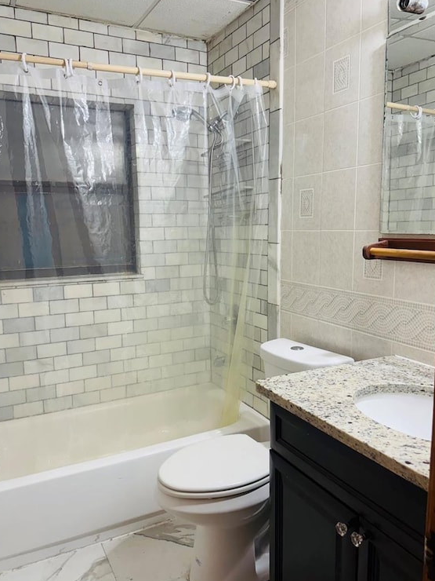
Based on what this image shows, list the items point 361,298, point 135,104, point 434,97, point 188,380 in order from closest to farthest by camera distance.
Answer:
1. point 434,97
2. point 361,298
3. point 135,104
4. point 188,380

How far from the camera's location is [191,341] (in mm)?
2491

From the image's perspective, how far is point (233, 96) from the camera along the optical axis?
2.22 meters

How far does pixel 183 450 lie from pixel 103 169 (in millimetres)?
1331

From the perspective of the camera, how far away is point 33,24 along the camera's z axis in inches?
92.6

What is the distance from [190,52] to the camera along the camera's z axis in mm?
2725

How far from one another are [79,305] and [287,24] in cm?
172

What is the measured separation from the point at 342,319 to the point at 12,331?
1.63m

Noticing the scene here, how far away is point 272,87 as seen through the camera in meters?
2.20

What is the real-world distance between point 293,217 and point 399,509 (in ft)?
4.76

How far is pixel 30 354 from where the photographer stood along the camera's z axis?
2392 millimetres

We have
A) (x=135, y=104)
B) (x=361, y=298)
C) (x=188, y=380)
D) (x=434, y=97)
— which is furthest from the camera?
(x=188, y=380)

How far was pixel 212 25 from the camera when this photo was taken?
99.4 inches

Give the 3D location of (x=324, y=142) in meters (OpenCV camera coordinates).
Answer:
(0.45, -0.62, 1.92)

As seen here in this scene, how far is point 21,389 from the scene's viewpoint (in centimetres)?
241

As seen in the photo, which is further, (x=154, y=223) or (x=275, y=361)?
(x=154, y=223)

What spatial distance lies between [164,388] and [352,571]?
5.10 feet

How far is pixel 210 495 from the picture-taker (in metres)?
1.59

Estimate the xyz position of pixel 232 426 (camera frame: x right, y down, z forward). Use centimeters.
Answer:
(8, 69, 233)

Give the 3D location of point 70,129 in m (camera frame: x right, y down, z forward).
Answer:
(-0.66, -0.73, 2.09)

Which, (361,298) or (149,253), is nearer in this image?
(361,298)

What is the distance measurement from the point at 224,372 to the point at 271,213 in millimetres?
875

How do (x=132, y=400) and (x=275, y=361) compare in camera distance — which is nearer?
(x=275, y=361)
